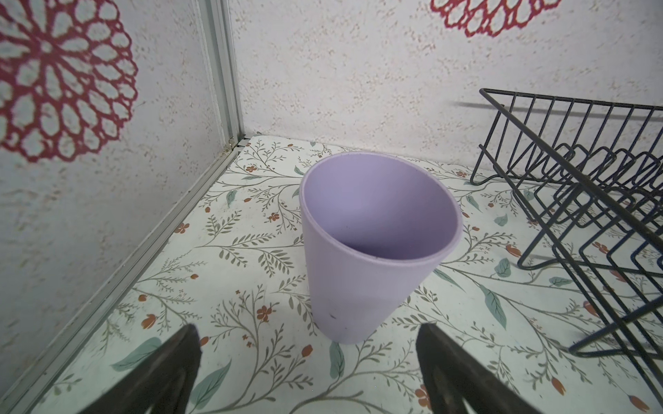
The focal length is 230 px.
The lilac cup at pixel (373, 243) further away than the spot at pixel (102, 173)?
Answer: No.
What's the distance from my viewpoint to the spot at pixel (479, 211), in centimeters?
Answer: Around 31.9 cm.
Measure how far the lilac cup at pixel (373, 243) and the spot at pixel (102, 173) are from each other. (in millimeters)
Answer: Around 288 mm.
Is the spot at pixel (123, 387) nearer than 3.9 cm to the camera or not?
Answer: No.
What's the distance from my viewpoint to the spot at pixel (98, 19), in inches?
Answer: Around 8.7 in.
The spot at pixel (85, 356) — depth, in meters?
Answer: Around 0.178 m.
